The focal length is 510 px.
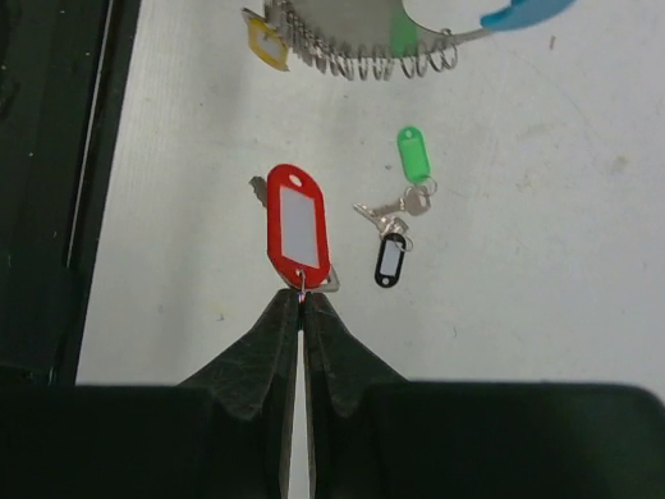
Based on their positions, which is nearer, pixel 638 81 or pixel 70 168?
pixel 70 168

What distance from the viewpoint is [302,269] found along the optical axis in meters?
0.152

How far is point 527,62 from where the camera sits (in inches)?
17.57

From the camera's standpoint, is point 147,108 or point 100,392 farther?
point 147,108

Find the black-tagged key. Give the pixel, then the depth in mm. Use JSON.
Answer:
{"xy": [390, 260], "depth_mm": 441}

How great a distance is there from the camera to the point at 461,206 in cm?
45.0

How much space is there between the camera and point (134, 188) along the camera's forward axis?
39.6 centimetres

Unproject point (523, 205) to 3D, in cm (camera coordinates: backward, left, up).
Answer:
(-46.2, -17.3, 4.0)

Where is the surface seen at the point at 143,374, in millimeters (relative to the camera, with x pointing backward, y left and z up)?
(-414, 157, -104)

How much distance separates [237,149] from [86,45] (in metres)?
0.140

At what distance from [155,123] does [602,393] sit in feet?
1.338

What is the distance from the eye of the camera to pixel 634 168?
47.9cm

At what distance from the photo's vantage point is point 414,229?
445 millimetres

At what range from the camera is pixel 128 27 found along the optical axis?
385mm

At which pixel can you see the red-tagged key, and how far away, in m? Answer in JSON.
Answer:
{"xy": [297, 230], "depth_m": 0.158}

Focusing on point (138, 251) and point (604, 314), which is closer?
point (138, 251)

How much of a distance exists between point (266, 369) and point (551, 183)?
0.439 m

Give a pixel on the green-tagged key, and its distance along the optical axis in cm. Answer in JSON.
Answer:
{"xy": [413, 155], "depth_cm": 43.3}

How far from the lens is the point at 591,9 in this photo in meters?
0.452

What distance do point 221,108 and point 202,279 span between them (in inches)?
5.55
